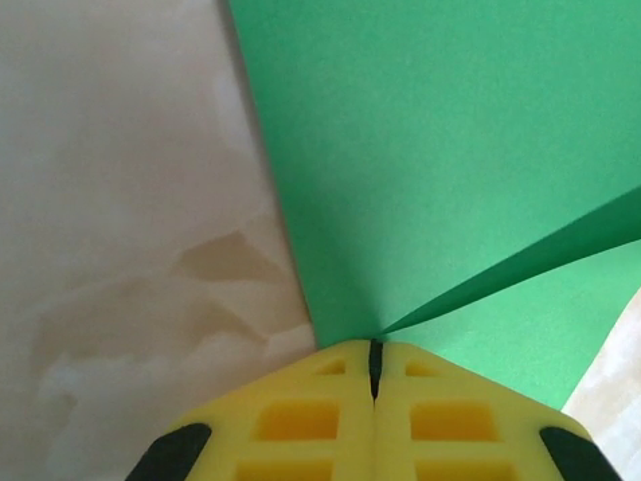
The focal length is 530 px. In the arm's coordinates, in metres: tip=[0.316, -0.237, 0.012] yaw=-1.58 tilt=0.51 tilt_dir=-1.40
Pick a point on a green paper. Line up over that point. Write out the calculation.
Green paper: at (476, 27)
Going straight down, the gripper lands at: (370, 364)
Error right in the picture ≈ 0.017 m
Error up in the picture ≈ 0.057 m
Picture right, in the arm's axes = (cos(yaw), sin(yaw)) = (cos(-1.58), sin(-1.58)) = (-0.009, -1.000)
Picture up, in the arm's axes = (-sin(yaw), cos(yaw)) = (1.000, -0.009)
Move = error right × picture right + error up × picture up = 0.017 × (-0.009, -1.000) + 0.057 × (1.000, -0.009) = (0.057, -0.018) m
New position = tip + move = (0.316, -0.237) + (0.057, -0.018) = (0.373, -0.255) m
Distance to move = √(0.057² + (-0.018)²) = 0.060 m
Lined up already (within 0.02 m)? 0.060 ≥ 0.02, so no
